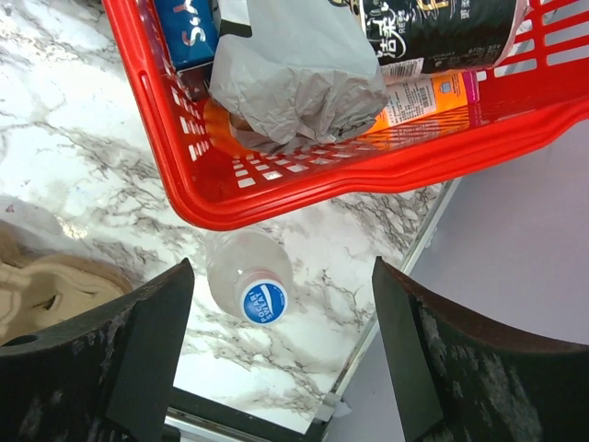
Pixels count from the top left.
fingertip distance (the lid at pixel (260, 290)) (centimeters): 6.6
